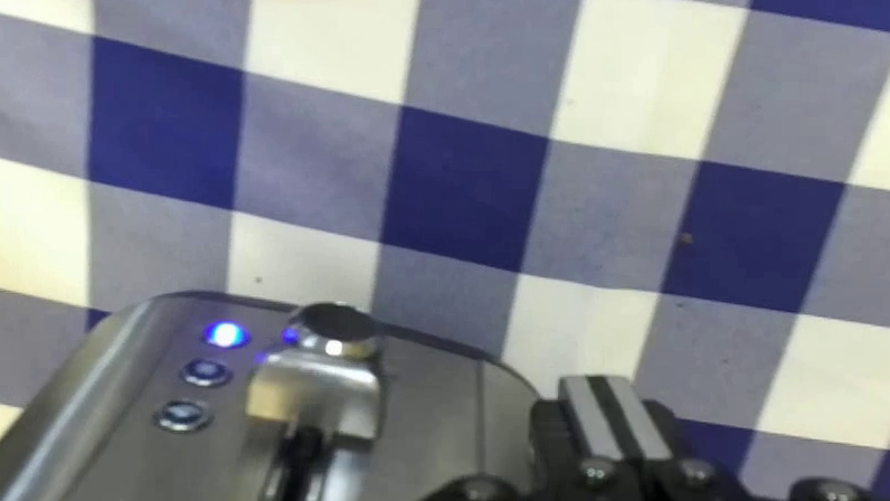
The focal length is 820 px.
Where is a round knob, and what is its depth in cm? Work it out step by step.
Position in the image: (337, 327)
Endpoints: (289, 318), (380, 340)
Span in pixels = sqrt((380 - 289)**2 + (340 - 318)**2) = 94 px
Physical span ~ 2.5 cm
Depth = focal length * physical span / span in pixels = 820 * 2.5 / 94 = 21.8 cm
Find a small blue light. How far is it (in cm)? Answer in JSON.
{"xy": [225, 334], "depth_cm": 22.2}
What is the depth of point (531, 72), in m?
0.23
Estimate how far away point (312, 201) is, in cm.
24.4
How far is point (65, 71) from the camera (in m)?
0.23
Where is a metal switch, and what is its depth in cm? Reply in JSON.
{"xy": [319, 391], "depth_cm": 19.5}
